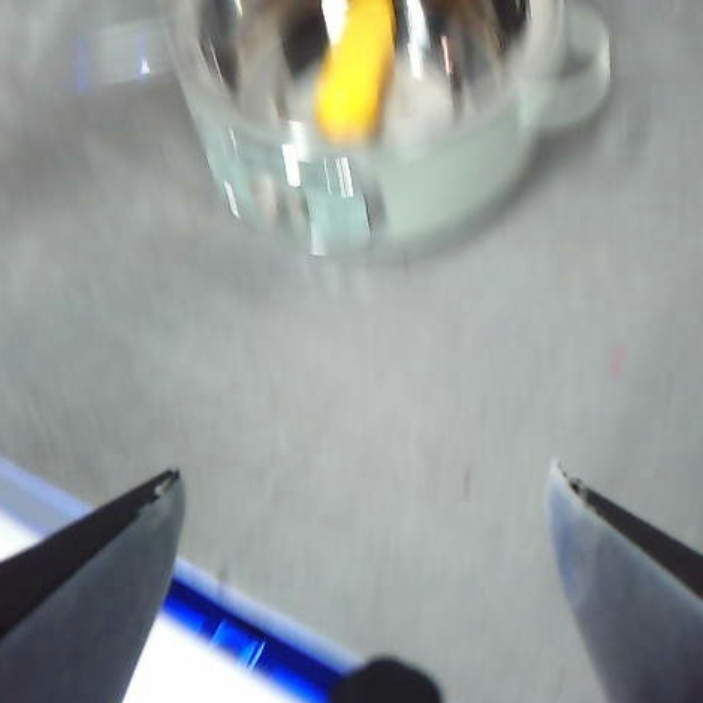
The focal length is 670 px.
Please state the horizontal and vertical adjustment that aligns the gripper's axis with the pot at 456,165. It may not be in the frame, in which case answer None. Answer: Right: 0.046 m and up: 0.034 m.
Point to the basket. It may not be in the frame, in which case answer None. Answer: None
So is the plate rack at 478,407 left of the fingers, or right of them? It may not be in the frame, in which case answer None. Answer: None
